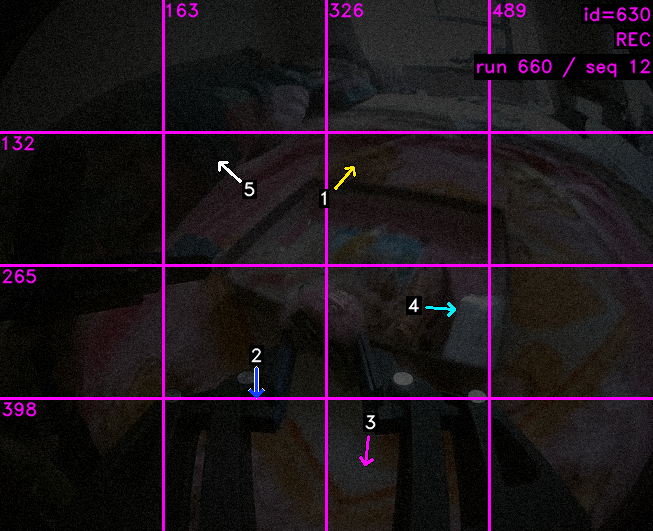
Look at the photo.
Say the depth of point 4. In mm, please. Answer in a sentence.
Point 4 sits about 215 millimetres away.
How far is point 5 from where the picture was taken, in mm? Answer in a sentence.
I'd say 495 millimetres.
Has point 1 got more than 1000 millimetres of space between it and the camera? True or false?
False
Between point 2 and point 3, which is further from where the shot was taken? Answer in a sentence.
Point 3 sits farther back.
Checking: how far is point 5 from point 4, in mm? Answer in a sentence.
I get 535 millimetres.
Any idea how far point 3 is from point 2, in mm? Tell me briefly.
Around 132 millimetres, point to point.
